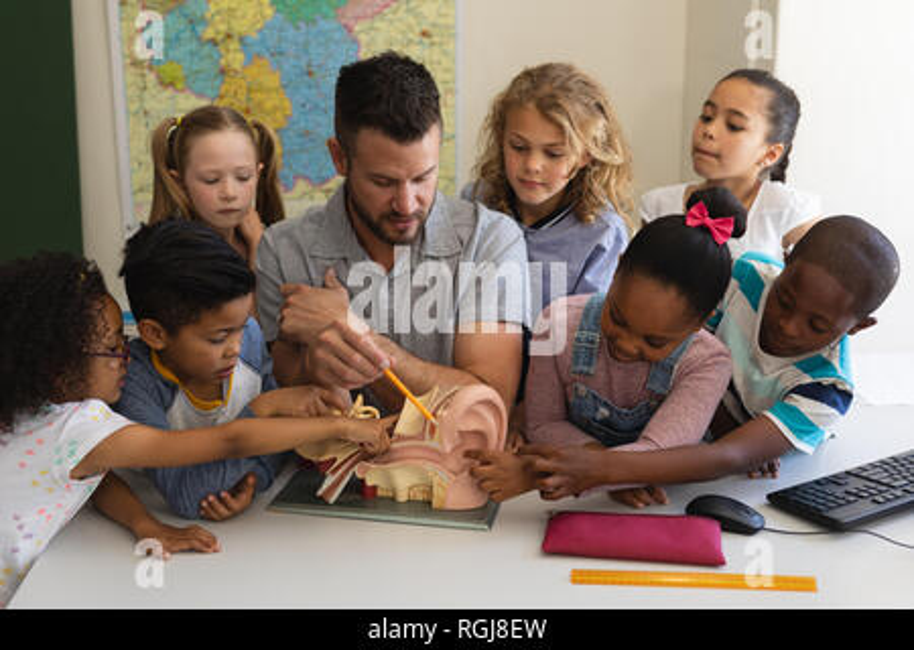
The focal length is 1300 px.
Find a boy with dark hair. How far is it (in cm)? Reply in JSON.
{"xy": [764, 362], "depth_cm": 191.2}
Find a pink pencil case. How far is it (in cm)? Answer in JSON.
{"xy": [636, 537], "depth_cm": 160.8}
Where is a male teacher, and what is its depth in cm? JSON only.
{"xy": [395, 256], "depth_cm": 203.9}
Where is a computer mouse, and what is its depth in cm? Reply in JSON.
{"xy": [728, 512], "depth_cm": 167.2}
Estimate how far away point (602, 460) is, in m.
1.702
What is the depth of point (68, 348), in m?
1.632
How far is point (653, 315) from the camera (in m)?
1.745
